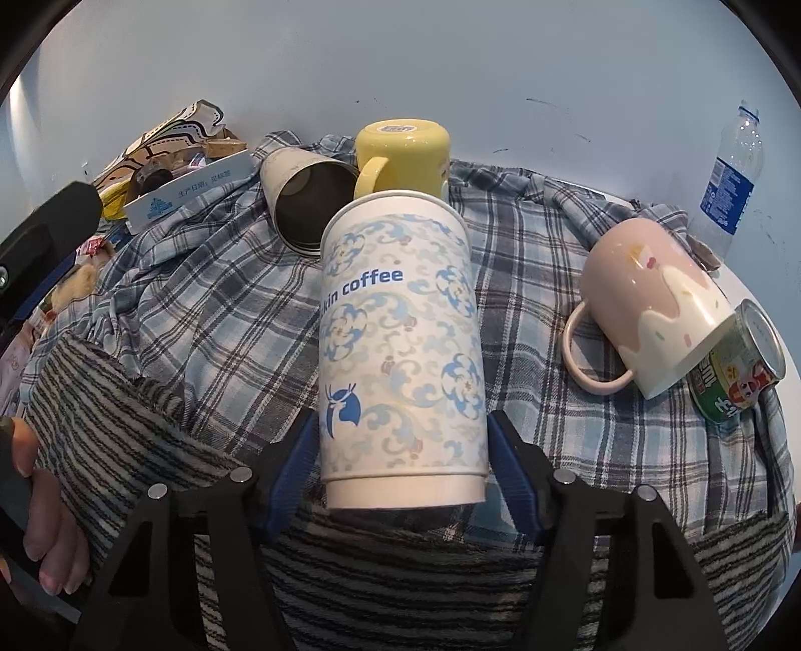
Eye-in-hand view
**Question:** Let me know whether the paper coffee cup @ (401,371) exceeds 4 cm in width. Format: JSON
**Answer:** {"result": true}

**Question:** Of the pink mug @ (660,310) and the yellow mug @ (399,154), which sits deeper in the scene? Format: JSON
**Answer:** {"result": "yellow mug"}

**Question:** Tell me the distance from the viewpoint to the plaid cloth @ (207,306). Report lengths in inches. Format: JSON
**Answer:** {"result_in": 8}

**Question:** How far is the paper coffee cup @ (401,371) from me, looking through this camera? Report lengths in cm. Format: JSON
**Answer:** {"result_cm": 10}

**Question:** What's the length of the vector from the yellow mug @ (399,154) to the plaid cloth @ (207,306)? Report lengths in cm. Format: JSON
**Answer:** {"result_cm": 19}

